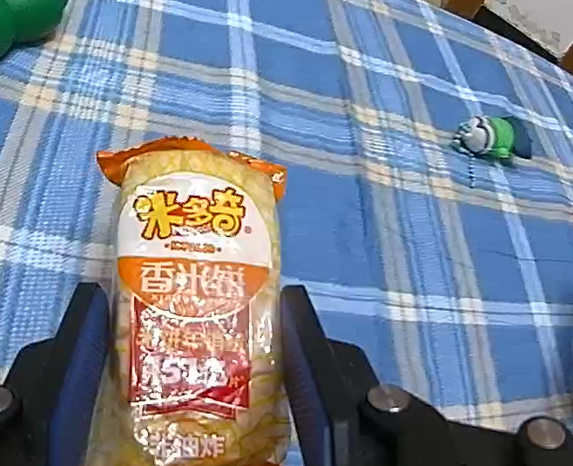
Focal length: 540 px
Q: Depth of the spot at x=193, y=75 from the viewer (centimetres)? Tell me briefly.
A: Measured from the camera, the spot at x=193, y=75 is 23.0 cm away.
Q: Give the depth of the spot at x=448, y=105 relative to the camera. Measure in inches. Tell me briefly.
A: From the lens, the spot at x=448, y=105 is about 11.9 in away.
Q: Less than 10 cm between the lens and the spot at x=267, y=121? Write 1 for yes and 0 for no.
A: 0
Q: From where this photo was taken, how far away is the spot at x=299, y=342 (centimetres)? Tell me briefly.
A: The spot at x=299, y=342 appears at a camera distance of 10.2 cm.
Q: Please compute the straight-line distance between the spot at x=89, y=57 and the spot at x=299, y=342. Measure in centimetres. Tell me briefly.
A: The distance separating the spot at x=89, y=57 and the spot at x=299, y=342 is roughly 16.9 cm.
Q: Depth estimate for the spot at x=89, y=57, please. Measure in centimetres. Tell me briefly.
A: The estimated depth of the spot at x=89, y=57 from the camera is 21.0 cm.
